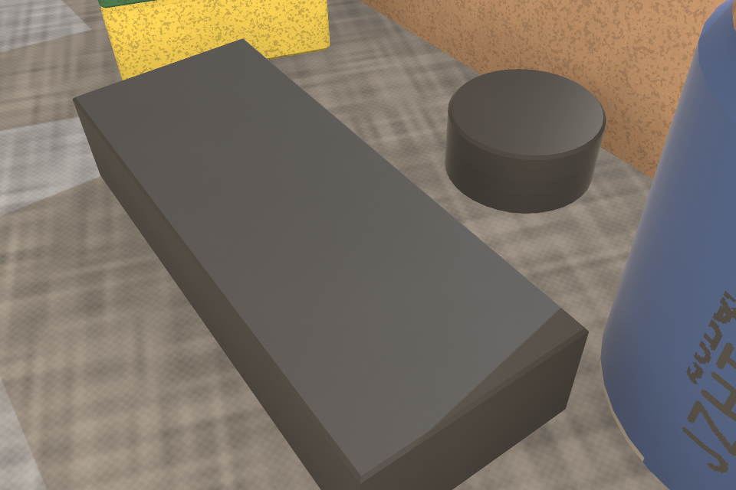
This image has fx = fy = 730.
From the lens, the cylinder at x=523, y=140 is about 224mm away.
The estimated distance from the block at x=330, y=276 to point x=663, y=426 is 80mm.
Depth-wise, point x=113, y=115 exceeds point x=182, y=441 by 43mm.
